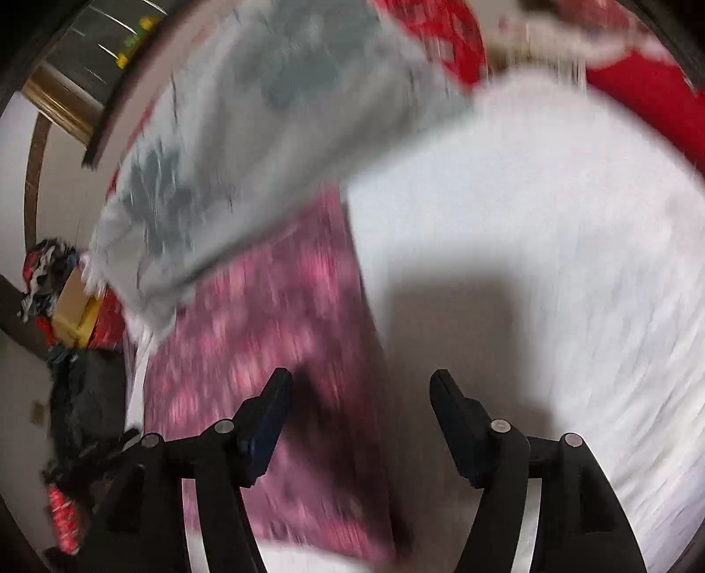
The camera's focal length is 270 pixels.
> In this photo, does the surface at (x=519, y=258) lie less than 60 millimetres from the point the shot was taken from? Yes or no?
No
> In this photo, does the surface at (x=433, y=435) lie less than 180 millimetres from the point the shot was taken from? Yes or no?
Yes
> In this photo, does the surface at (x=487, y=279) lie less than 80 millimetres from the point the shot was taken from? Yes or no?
No
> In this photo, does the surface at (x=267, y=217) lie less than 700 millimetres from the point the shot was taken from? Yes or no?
Yes
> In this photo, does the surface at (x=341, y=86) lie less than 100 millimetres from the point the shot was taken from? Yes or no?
No
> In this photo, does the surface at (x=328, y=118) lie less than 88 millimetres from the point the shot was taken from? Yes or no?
No
